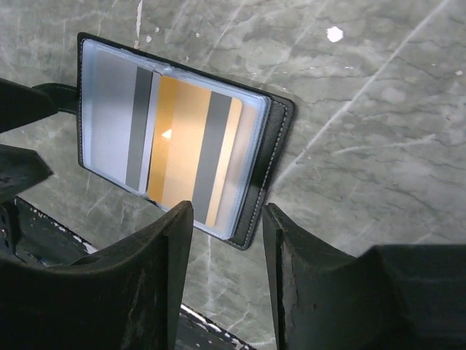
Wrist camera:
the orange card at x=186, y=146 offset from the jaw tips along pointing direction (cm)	4.3
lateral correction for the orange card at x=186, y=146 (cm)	2.9 left
